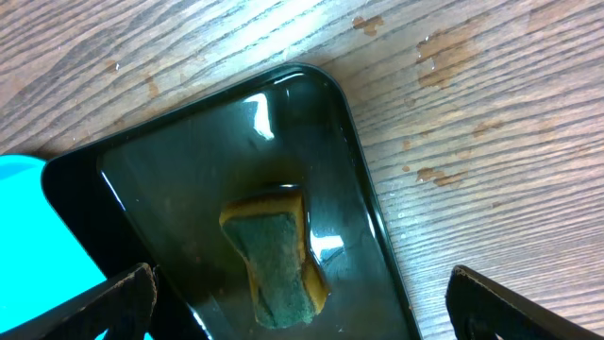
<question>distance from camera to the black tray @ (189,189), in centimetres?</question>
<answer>Roughly 21.8 cm from the viewpoint.</answer>
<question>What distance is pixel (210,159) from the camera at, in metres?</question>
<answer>0.208 m.</answer>
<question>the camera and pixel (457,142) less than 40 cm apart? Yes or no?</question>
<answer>yes</answer>
